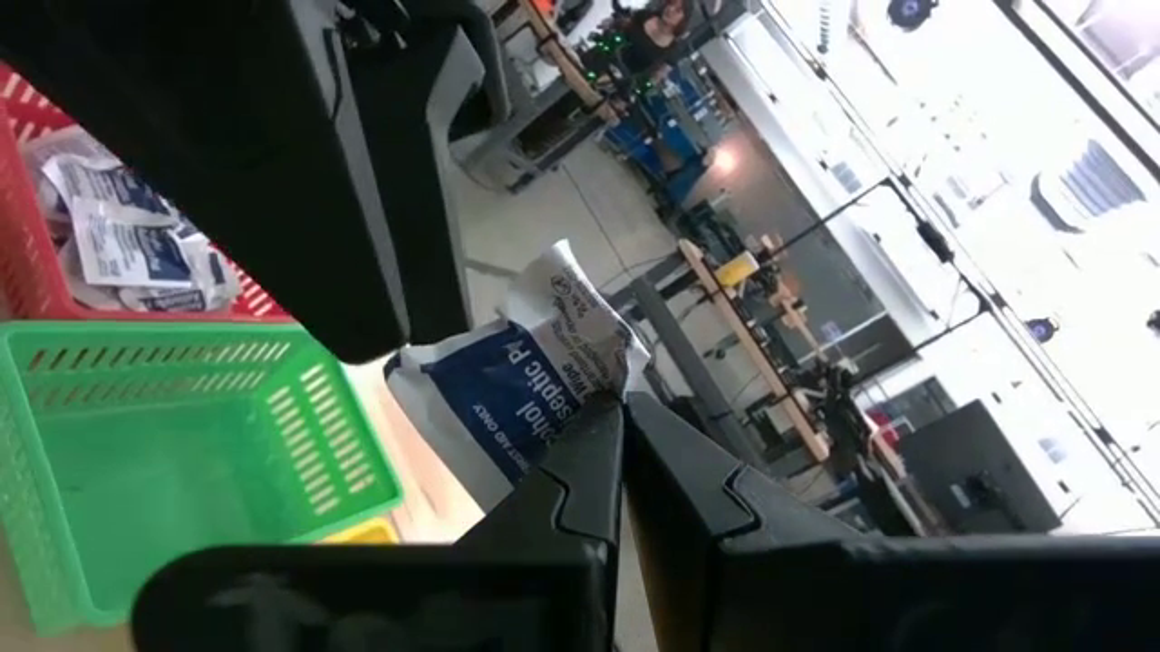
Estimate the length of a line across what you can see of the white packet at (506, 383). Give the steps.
Actual size: about 3.8 cm
Edge pixels: (427, 443), (610, 306)
Apparent size = sqrt((610 - 427)^2 + (443 - 306)^2) = 229 px
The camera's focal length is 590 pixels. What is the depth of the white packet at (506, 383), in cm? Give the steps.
Depth = focal length * actual size / apparent size = 590 * 3.8 / 229 = 9.8 cm
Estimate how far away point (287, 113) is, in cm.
8.3
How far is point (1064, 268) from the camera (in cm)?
323.4
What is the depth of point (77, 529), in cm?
23.6
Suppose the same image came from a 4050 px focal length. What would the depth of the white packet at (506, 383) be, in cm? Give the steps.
Depth = focal length * actual size / apparent size = 4050 * 3.8 / 229 = 67.2 cm
